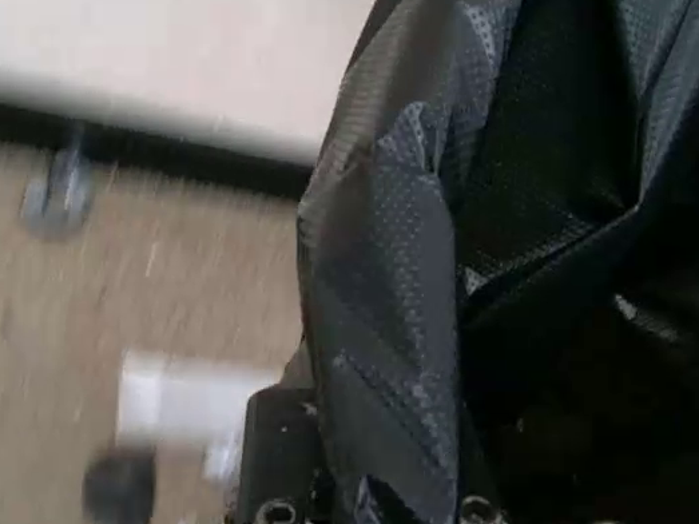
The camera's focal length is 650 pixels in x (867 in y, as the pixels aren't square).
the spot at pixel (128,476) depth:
44.9 cm
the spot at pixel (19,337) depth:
47.3 cm
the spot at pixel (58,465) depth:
43.5 cm
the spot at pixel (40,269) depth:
51.0 cm
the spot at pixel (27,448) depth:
43.3 cm
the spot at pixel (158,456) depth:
46.5 cm
